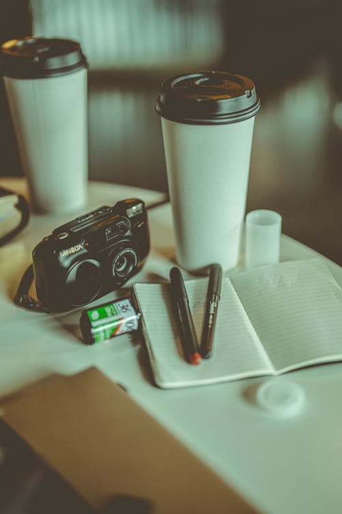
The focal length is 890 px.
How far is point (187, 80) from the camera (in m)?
0.772
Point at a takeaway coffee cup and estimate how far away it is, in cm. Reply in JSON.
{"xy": [207, 163], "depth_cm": 75.5}
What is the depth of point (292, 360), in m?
0.689
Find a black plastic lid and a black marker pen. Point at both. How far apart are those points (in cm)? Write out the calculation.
Black plastic lid: at (207, 99), depth: about 72.8 cm
Black marker pen: at (185, 317), depth: about 72.2 cm
Offset across the image: about 17.9 cm
Depth offset = 72.8 - 72.2 = 0.6 cm
Total distance = sqrt(offset across the image^2 + depth offset^2) = sqrt(17.9^2 + 0.6^2) = 17.9 cm
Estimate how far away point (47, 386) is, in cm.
67.0
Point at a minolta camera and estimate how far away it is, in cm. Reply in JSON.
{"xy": [91, 255], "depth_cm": 74.8}
